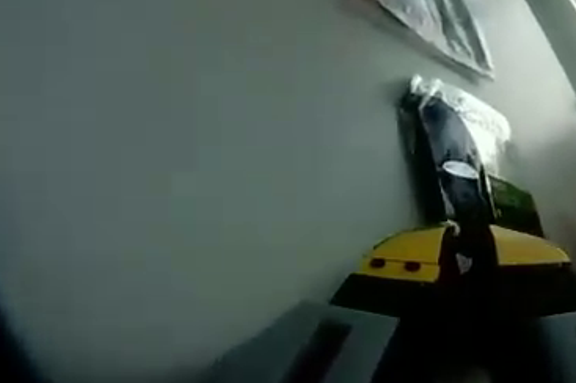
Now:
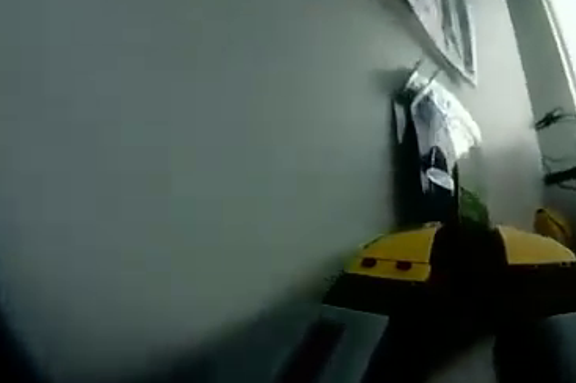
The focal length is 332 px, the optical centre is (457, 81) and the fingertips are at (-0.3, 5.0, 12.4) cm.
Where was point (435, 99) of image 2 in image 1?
[445, 98]
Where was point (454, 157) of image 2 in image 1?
[474, 148]
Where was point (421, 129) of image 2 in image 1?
[432, 128]
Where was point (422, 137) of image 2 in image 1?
[435, 135]
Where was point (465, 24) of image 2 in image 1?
[469, 24]
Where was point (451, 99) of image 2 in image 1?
[464, 96]
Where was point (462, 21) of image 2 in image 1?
[465, 22]
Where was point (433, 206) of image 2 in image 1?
[459, 197]
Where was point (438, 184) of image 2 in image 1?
[459, 175]
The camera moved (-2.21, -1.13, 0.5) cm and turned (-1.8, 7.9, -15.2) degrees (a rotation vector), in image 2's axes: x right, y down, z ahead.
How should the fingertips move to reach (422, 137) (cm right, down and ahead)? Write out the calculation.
In image 1: (435, 135)
Lens distortion: small
Corrected for the turn = (435, 135) rotated by (1.8, -7.9, 15.2) degrees = (377, 112)
Parallax in x = 377 − 422 = -45 px
Pixels from centre = 377 − 457 = -80 px
Depth = (focal length × move right − pixels from centre × move ahead) / parallax = (332 × (-2.21) − (-80) × 0.5) / (-45) = (-733.72 − (-40)) / (-45) = -693.72 / (-45) = 15.4 cm
Right of the camera = (x − centre x) × depth / focal length = (422 − 457) × 15.4 / 332 = -1.6 cm
Down from the camera = (y − centre y) × depth / focal length = (137 − 81) × 15.4 / 332 = 2.6 cm
From the fingertips = (right, down, depth) − fingertips = (-1.6, 2.6, 15.4) − (-0.3, 5.0, 12.4) = (-1.3, -2.4, 3.0) cm
Would closing now pinch that exact spot? no
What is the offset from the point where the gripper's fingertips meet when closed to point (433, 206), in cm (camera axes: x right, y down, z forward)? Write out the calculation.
In image 1: (459, 197)
Lens distortion: small
Corrected for the turn = (459, 197) rotated by (1.8, -7.9, 15.2) degrees = (384, 178)
Parallax in x = 384 − 433 = -49 px
Pixels from centre = 384 − 457 = -73 px
Depth = (focal length × move right − pixels from centre × move ahead) / parallax = (332 × (-2.21) − (-73) × 0.5) / (-49) = (-733.72 − (-36.5)) / (-49) = -697.22 / (-49) = 14.2 cm
Right of the camera ≈ -1.1 cm
Down from the camera ≈ 5.7 cm
From the fingertips = (right, down, depth) − fingertips = (-1.1, 5.7, 14.2) − (-0.3, 5.0, 12.4) = (-0.8, 0.7, 1.8) cm
Would closing now pinch that exact spot? no
